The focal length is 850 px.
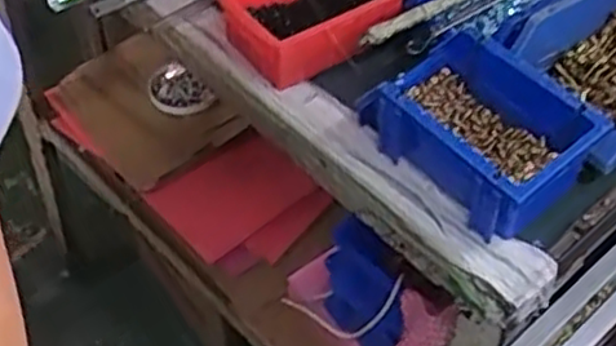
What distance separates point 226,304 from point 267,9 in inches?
15.67

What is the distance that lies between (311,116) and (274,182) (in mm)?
310

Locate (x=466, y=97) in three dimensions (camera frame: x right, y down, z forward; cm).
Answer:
(12.4, -5.9, 66.1)

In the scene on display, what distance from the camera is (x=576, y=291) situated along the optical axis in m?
0.619

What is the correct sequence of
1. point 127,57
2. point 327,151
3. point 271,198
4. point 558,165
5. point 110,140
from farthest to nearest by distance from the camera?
point 127,57 > point 110,140 > point 271,198 > point 327,151 > point 558,165

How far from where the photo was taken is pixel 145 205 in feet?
3.552

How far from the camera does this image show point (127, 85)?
1.197 meters

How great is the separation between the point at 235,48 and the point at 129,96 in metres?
0.499

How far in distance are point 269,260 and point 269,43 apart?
0.398 m

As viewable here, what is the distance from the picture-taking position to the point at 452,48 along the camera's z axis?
0.669 meters

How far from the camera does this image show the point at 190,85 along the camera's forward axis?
1.148 m

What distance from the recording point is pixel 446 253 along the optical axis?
60.2 centimetres

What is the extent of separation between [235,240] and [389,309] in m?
0.310

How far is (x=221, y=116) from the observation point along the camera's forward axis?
112.5 centimetres

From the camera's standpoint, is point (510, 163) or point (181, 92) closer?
point (510, 163)

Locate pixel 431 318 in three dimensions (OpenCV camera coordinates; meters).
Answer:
(0.105, 0.123, 0.716)

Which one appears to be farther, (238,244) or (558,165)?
(238,244)

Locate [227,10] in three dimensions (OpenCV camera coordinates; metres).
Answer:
(-0.067, -0.135, 0.707)

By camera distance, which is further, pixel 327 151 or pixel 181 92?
pixel 181 92

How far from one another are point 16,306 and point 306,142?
0.375m

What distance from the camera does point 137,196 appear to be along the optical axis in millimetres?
1090

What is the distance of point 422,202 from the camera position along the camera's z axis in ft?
2.057

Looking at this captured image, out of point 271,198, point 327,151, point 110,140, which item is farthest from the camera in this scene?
point 110,140
